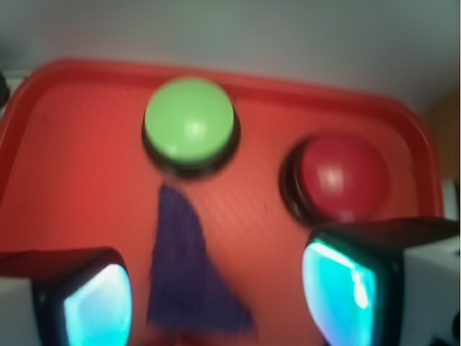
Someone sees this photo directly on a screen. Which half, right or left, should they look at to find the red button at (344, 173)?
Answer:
right
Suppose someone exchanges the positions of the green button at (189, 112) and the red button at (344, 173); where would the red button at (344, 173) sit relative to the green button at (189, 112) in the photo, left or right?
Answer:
left
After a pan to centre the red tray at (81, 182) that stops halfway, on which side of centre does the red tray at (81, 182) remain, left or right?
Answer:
left
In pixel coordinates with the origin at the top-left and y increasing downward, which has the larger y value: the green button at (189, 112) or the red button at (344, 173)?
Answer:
the red button
